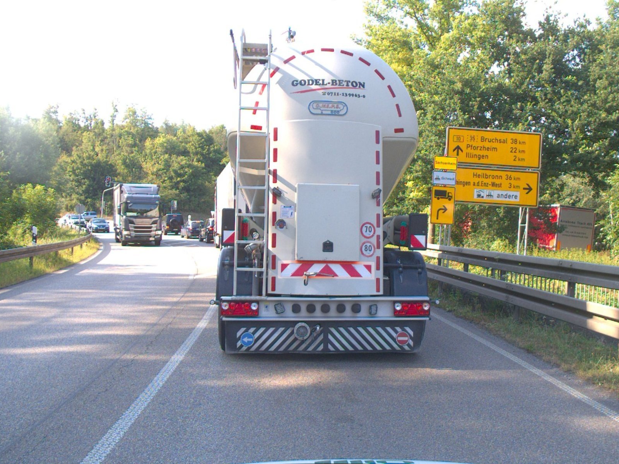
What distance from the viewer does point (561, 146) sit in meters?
23.3

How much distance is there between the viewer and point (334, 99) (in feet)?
24.3

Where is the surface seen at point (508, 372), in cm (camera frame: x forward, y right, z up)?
(682, 219, -148)

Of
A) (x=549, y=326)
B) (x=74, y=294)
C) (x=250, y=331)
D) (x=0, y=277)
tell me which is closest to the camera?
(x=250, y=331)

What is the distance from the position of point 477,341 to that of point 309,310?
2.85 m

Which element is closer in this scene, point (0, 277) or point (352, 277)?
point (352, 277)

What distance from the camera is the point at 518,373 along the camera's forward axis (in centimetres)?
682

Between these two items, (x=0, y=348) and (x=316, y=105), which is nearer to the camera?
(x=316, y=105)

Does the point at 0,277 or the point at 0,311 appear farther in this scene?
the point at 0,277

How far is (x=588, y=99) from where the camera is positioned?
929 inches

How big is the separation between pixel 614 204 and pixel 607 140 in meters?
8.00

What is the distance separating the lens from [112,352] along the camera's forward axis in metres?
7.61

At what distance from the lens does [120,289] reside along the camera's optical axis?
15.1 metres

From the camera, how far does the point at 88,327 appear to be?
9441 millimetres

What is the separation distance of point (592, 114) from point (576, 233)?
19.1 m

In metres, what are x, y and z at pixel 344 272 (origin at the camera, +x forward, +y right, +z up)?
(7.11, 0.40, -0.44)

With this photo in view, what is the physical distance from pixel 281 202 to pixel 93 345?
296 cm

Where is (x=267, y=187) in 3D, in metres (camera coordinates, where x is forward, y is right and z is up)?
(7.79, -0.52, 0.53)

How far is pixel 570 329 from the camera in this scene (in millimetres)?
8902

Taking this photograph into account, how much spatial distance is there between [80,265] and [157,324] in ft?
49.9

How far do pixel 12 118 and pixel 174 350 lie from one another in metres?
46.5

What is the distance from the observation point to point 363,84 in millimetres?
7458

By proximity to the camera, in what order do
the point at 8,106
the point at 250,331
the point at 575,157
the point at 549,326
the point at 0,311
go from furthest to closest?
the point at 8,106 > the point at 575,157 > the point at 0,311 > the point at 549,326 > the point at 250,331
